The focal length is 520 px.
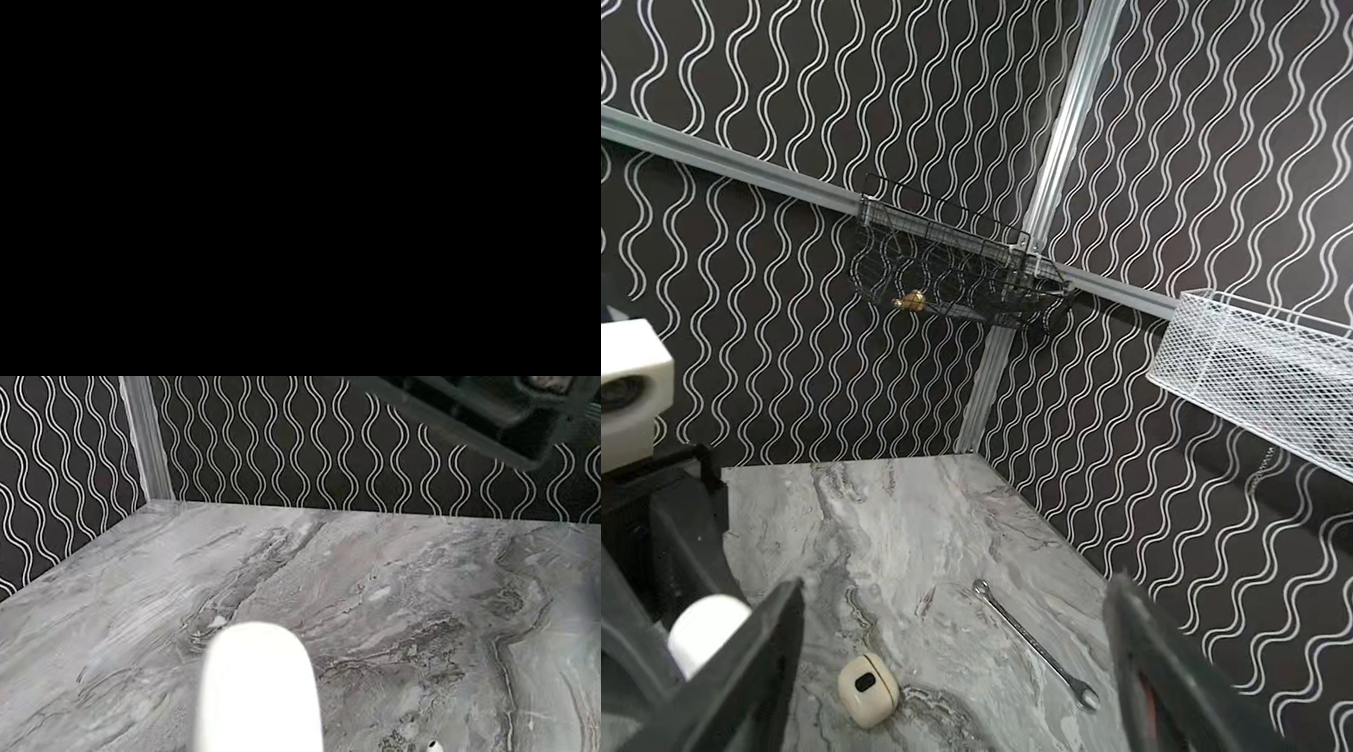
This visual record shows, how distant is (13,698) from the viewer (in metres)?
0.49

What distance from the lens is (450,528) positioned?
2.239 ft

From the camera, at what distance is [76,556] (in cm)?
74.6

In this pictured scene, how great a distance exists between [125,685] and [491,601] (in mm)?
371

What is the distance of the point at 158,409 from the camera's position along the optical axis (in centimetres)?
89.3

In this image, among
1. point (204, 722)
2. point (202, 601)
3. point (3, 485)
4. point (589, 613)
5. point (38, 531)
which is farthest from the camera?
point (38, 531)

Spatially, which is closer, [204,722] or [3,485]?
[204,722]

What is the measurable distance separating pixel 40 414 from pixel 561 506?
739 millimetres

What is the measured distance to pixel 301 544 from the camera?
695mm

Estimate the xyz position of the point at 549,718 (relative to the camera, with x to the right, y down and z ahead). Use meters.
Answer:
(0.184, 0.105, 0.415)

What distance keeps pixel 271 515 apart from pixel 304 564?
0.16m

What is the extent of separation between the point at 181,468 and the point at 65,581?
327 mm

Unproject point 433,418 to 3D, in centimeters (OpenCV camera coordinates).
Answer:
(3.3, -3.5, 13.0)

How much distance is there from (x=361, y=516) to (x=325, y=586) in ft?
0.59

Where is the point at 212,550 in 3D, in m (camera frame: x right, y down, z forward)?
(-0.126, -0.022, 0.715)

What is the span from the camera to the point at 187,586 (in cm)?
63.5

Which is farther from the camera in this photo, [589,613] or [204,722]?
[589,613]

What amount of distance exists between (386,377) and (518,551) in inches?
21.82

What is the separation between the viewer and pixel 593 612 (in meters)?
0.51

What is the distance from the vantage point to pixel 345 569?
626 mm

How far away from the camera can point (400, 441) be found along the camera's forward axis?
0.74 meters

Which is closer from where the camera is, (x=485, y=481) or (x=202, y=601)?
(x=202, y=601)

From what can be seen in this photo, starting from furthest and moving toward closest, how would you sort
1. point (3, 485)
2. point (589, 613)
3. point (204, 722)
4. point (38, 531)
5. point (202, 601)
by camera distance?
point (38, 531)
point (3, 485)
point (202, 601)
point (589, 613)
point (204, 722)
